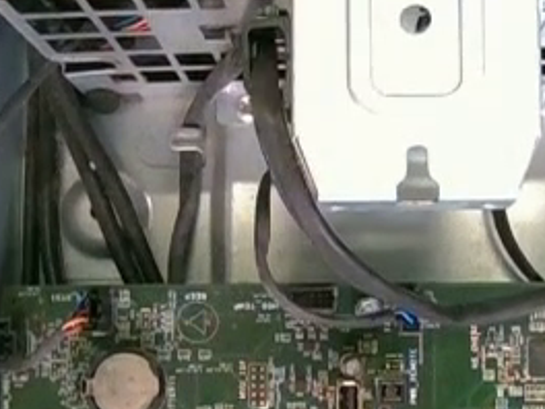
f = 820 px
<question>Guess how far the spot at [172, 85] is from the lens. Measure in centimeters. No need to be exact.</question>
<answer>27</answer>
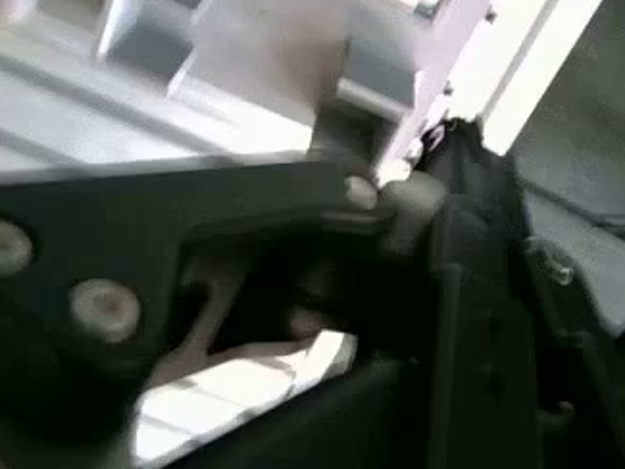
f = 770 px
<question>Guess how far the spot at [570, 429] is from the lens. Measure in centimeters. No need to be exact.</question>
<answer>9</answer>
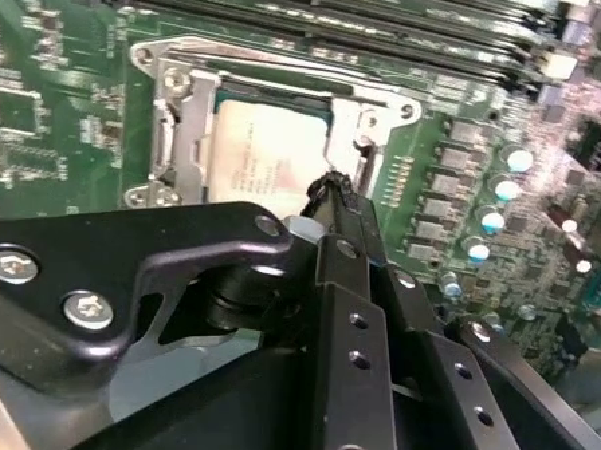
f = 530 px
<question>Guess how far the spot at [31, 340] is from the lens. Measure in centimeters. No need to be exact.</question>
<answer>7</answer>
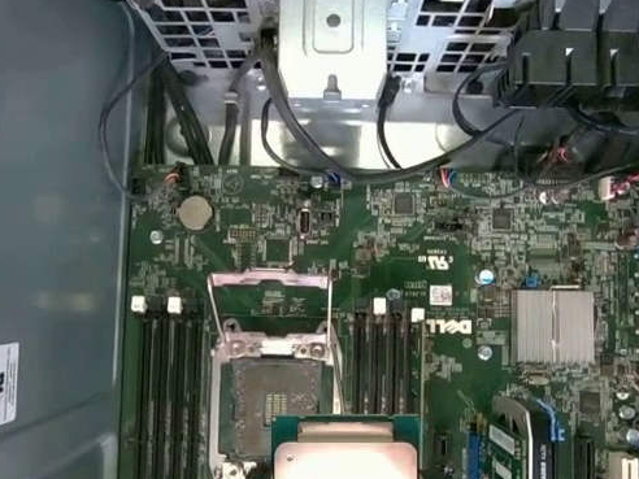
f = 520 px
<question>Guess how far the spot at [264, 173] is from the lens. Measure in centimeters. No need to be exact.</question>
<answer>31</answer>
